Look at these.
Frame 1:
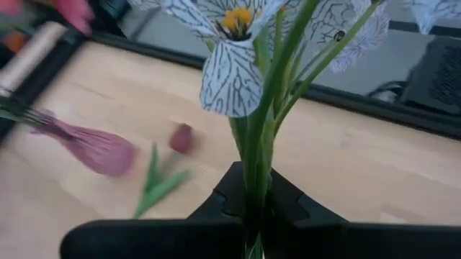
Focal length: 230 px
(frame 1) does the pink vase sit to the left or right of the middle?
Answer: Left.
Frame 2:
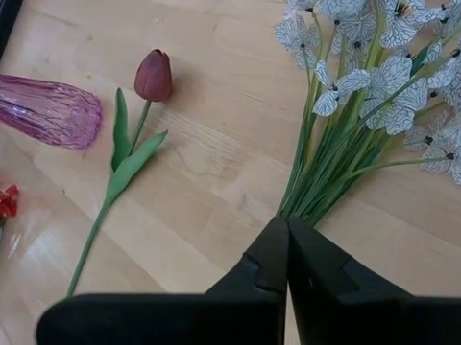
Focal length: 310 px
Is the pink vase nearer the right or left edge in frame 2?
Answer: Left.
